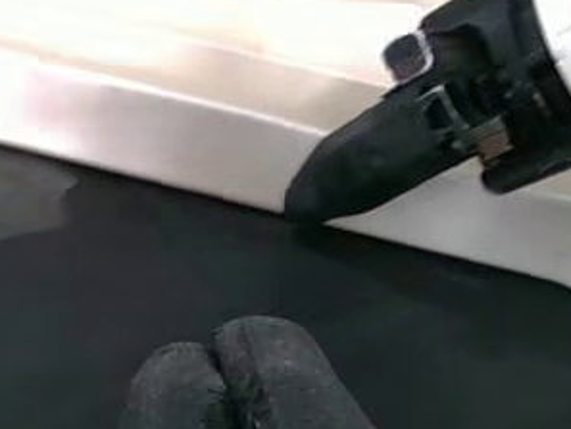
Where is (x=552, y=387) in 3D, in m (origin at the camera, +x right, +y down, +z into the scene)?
(0.088, 0.059, 0.274)

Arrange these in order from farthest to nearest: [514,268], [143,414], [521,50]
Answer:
[514,268], [521,50], [143,414]

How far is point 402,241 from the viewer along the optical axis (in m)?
0.295

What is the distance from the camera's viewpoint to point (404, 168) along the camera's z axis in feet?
0.803

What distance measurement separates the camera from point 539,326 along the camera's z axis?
29.3cm

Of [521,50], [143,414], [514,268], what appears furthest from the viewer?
[514,268]

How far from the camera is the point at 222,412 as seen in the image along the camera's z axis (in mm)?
74

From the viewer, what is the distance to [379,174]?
0.250m

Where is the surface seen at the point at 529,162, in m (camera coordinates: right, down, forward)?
(0.068, -0.014, 0.237)

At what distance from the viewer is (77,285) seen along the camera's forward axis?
9.57 inches

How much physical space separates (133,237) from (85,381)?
66 mm

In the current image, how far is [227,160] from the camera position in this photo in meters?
0.286

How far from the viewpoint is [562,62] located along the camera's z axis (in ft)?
0.666

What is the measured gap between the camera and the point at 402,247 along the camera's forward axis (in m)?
0.302

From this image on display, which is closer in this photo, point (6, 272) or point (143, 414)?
point (143, 414)

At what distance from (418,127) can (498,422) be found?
96mm

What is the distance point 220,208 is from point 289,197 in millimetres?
27

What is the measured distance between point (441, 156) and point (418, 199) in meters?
0.051

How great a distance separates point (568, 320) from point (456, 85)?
0.119 meters

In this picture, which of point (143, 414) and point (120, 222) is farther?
point (120, 222)

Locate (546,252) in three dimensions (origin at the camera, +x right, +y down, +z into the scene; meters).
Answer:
(0.092, 0.015, 0.297)

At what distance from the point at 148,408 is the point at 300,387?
15mm
